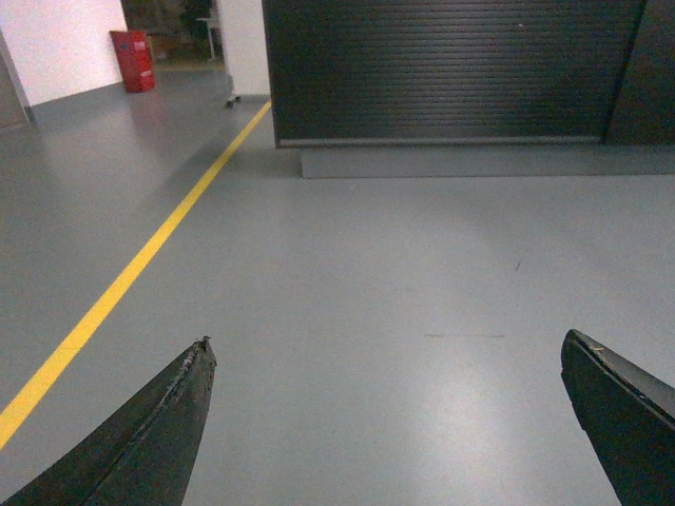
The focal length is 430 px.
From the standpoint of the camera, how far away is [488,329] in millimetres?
975

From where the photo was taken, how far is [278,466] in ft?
2.280

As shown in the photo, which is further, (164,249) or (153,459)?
(164,249)

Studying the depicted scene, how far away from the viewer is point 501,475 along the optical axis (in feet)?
2.225

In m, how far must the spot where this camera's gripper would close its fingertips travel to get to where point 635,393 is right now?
0.050

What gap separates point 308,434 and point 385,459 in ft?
0.460

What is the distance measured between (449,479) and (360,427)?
0.562ft

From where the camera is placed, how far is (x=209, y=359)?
0.099 m

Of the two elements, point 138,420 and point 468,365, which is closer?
point 138,420

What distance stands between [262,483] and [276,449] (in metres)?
0.062

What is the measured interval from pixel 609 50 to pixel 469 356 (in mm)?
1337

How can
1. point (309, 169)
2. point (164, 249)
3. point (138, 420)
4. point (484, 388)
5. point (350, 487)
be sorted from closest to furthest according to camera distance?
point (138, 420) → point (350, 487) → point (484, 388) → point (164, 249) → point (309, 169)

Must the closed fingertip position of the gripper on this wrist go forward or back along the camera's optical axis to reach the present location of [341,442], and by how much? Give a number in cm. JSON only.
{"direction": "forward", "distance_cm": 63.2}

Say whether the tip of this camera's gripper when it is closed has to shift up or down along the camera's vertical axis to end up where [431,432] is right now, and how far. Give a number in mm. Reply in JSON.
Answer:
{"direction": "down", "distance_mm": 282}

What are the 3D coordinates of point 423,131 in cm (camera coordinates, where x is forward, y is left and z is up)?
(168.2, -30.1, 51.9)

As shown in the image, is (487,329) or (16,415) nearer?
(16,415)

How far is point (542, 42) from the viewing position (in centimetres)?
151.4

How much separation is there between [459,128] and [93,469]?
176.9cm

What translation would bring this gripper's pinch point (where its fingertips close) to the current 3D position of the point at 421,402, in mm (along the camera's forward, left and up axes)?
(703, -131, -246)

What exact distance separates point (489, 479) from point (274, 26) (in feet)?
5.083

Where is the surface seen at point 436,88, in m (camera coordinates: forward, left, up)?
(1.603, -0.335, 0.660)

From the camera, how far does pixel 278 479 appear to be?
67.7 cm

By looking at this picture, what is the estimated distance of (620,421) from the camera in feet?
0.263

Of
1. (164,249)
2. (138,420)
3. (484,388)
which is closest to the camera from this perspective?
(138,420)

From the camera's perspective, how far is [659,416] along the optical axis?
0.233 feet

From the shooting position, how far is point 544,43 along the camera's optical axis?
151.6cm

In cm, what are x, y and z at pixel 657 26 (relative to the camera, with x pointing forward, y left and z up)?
(147.2, -108.0, 82.0)
